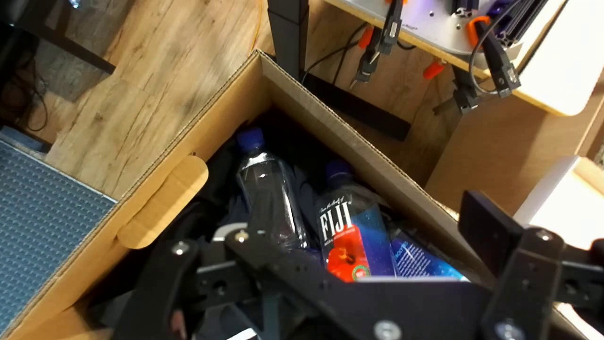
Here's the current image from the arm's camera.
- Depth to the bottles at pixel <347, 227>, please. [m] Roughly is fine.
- About 0.35m.
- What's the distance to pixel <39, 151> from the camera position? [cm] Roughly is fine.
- About 137cm.
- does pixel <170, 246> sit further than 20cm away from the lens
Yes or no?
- No.
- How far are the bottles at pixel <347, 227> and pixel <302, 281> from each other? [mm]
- About 271mm.
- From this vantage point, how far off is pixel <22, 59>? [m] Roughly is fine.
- About 1.38m.
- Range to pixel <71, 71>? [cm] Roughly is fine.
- About 139cm.
